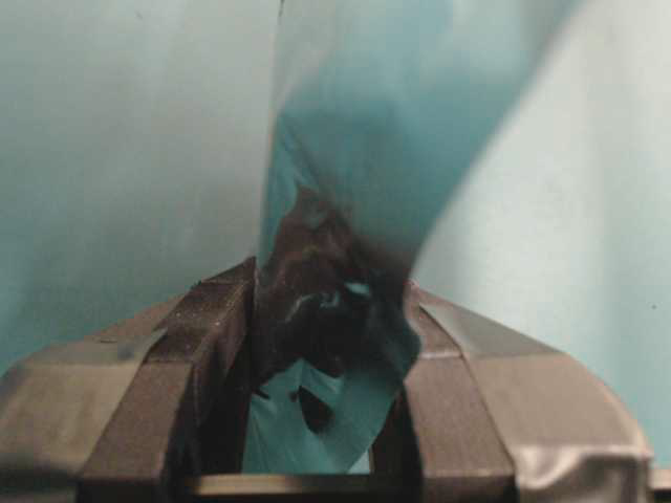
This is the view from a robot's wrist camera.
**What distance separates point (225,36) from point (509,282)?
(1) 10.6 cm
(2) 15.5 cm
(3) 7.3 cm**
(1)

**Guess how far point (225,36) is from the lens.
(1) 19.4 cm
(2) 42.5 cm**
(1)

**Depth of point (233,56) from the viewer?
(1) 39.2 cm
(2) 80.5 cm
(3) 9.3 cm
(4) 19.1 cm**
(4)

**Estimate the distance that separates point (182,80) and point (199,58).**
0.9 cm.

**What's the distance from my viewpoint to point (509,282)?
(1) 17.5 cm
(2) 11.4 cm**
(1)

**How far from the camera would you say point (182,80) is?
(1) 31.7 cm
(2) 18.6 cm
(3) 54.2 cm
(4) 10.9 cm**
(2)

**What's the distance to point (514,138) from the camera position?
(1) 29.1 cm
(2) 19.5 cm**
(2)

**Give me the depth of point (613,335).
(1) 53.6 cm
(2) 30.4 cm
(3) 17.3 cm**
(3)

